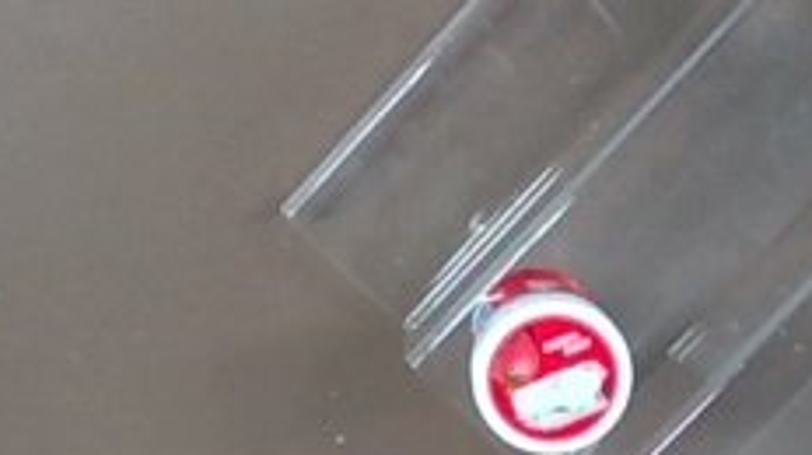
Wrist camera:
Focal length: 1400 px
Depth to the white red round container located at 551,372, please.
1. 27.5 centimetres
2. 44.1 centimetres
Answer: 2.
